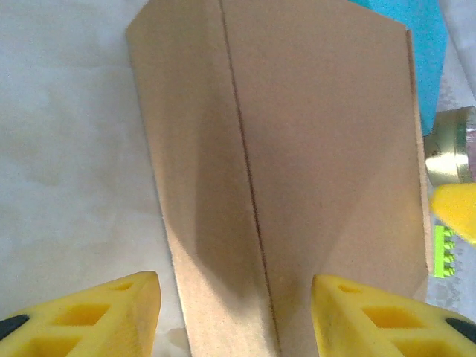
how far to the box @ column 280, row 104 from gripper tips in each direction -> 14 millimetres right, 53 millimetres up and 23 millimetres forward in the gripper frame.
